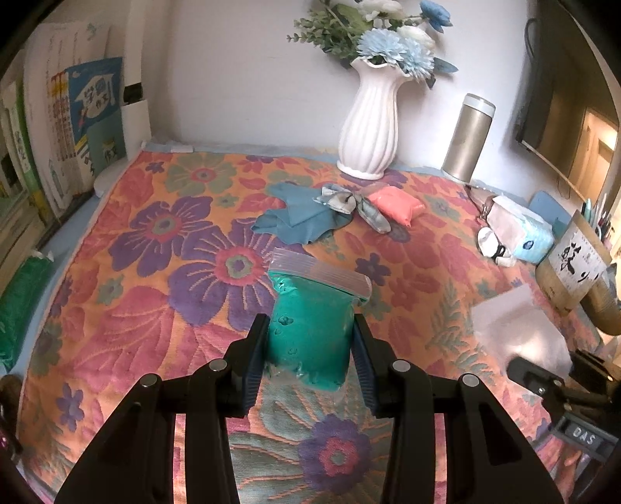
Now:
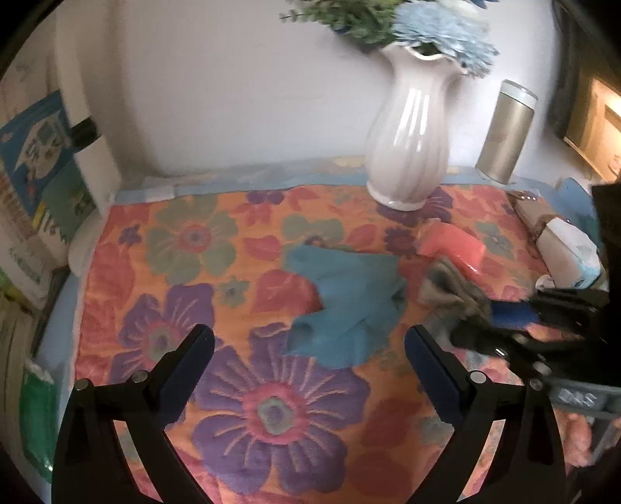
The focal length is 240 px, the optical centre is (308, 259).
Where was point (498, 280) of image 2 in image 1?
[440, 229]
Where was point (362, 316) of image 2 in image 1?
[314, 216]
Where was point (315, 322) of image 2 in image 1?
[279, 215]
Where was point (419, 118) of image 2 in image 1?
[372, 108]
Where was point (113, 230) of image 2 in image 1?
[142, 163]
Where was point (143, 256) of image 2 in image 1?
[163, 180]
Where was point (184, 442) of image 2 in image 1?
[159, 282]
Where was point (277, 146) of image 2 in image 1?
[274, 132]
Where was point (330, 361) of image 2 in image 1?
[287, 239]
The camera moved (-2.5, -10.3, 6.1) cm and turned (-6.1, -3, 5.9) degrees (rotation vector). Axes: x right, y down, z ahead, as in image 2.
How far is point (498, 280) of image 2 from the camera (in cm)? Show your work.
In image 1: (440, 229)
Lens distortion: too large to triangulate
Estimated depth ≈ 18.6 cm
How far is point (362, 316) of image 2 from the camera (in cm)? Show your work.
In image 1: (314, 216)
Lens distortion: small
Corrected for the turn = (314, 216) rotated by (6.1, 3, -5.9) degrees = (321, 188)
Parallax in y = 188 - 316 = -128 px
Pixels from centre = 188 - 259 = -71 px
Depth = (focal length · move down - pixels from centre · move ahead) / parallax = (240 · (-10.3) - (-71) · 6.1) / (-128) = (-2472 - (-433.1)) / (-128) = -2038.9 / (-128) = 15.9 cm
